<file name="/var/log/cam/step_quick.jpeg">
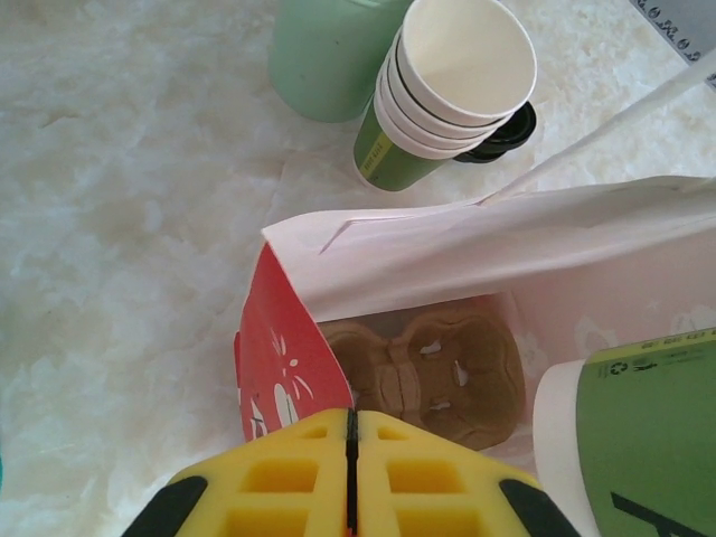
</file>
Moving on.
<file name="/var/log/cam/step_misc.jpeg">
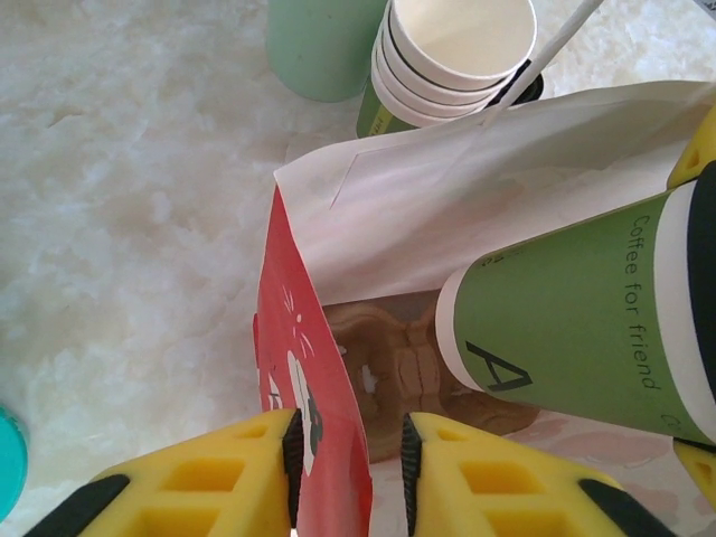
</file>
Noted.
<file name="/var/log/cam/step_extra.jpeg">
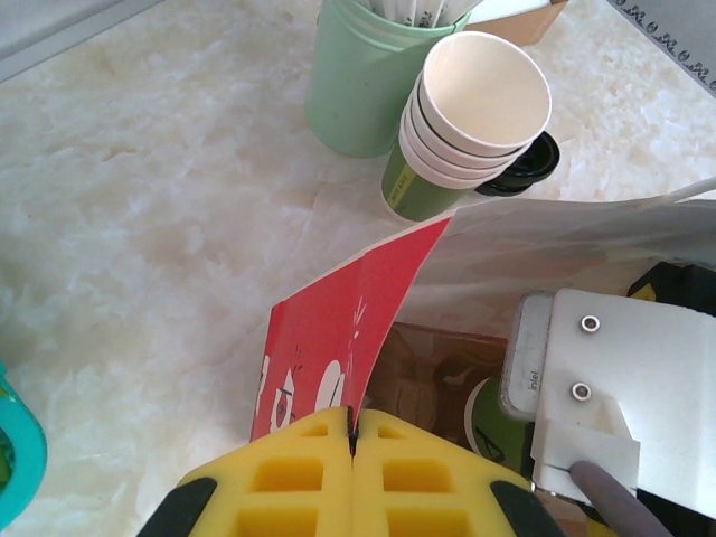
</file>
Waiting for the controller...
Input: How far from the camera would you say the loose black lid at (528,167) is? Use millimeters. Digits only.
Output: 410
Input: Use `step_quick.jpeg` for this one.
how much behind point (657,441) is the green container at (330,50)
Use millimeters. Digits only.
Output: 207
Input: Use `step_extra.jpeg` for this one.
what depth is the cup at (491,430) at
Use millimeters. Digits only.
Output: 255
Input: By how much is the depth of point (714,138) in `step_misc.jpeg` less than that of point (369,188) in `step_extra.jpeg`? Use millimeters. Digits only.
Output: 292
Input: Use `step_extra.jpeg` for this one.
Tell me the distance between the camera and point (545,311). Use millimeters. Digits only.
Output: 133
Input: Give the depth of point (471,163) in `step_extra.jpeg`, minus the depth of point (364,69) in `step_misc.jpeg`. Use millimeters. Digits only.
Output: -72
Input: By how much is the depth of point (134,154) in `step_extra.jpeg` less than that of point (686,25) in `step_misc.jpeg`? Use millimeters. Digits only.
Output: 121
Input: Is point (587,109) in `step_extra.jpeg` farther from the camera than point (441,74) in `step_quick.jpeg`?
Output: Yes
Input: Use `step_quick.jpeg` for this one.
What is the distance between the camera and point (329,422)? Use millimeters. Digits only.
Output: 84
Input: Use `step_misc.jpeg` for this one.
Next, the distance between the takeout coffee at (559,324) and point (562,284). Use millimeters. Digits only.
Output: 13
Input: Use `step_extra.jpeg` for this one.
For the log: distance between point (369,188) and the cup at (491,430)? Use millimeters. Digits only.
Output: 247
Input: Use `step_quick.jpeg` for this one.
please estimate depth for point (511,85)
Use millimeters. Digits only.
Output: 274
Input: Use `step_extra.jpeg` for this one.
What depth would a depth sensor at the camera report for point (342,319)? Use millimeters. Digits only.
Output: 124
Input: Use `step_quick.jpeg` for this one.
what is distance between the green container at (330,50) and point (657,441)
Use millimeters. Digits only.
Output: 301
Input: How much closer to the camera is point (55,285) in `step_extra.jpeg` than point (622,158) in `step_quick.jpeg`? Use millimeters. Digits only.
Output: 143
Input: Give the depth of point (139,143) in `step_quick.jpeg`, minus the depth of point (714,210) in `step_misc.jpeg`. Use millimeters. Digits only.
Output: 245
